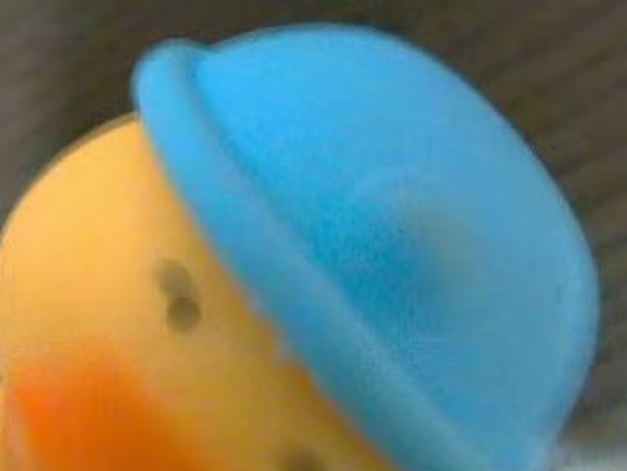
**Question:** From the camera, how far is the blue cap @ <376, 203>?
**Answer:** 3.1 in

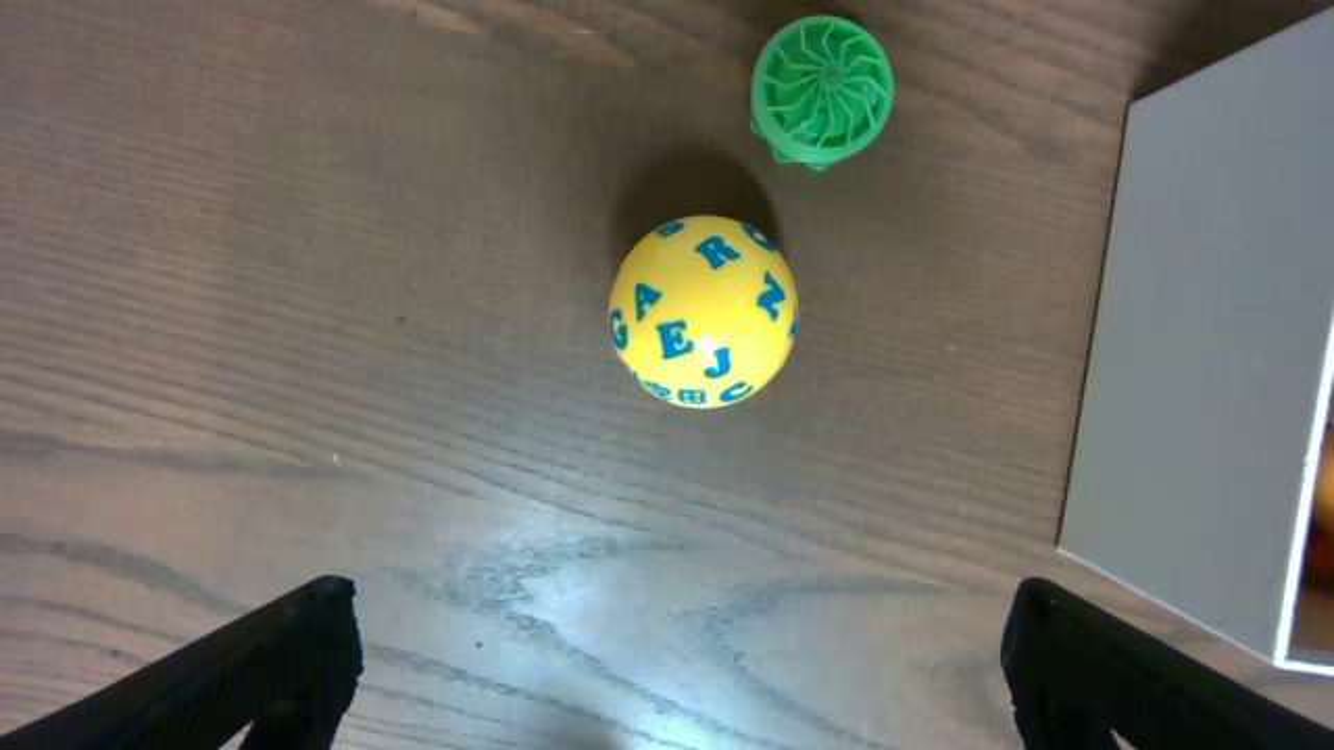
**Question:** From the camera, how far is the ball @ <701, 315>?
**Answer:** 8.2 in

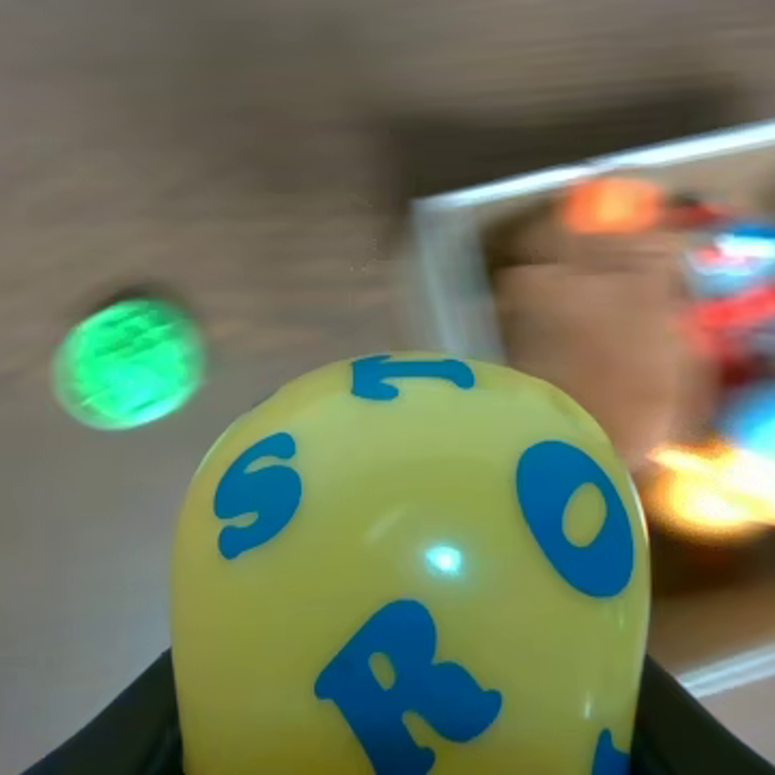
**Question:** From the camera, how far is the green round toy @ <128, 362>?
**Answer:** 11.9 in

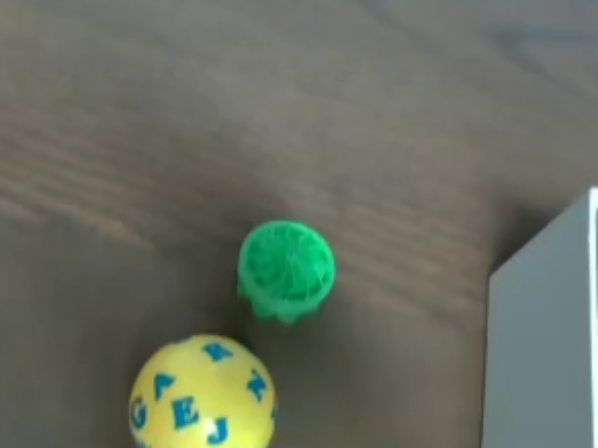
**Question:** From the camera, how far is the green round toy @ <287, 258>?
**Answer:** 13.8 in

